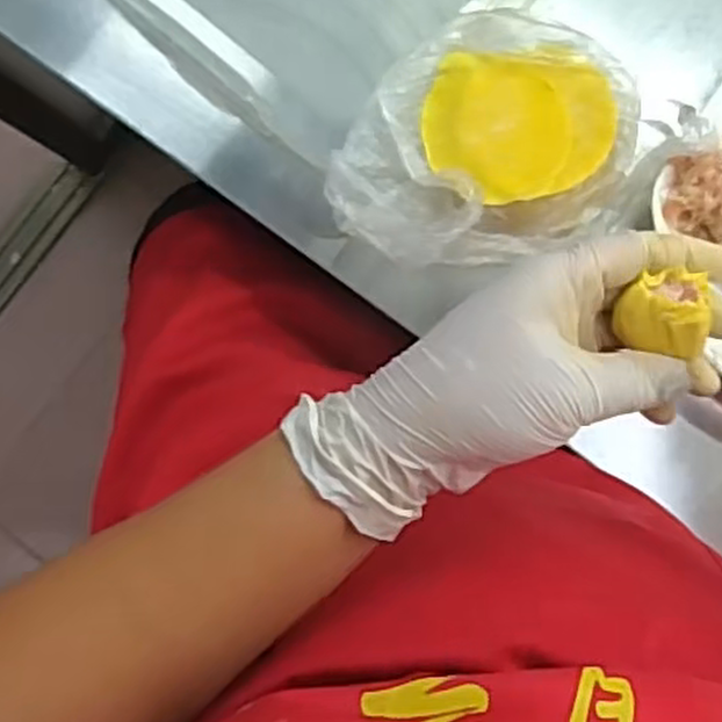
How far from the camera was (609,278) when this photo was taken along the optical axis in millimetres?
307

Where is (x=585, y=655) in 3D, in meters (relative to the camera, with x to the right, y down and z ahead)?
(0.079, 0.100, 0.297)

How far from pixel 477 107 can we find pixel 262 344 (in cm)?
18.3

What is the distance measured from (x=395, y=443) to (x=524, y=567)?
0.085m

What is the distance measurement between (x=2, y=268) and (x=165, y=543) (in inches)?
47.99

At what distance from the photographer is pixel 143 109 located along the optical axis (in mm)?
501

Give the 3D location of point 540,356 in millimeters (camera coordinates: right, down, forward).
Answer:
(62, -2, 287)

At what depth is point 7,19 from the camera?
0.512 m

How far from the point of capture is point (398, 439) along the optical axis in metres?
0.293

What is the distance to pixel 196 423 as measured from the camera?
501mm

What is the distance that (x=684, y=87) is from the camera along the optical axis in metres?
0.452

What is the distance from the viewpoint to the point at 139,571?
302 mm

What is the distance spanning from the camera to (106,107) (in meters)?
0.504

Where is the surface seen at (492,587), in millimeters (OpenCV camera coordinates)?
(52, 84, 329)

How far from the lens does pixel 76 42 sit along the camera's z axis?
50.4 centimetres
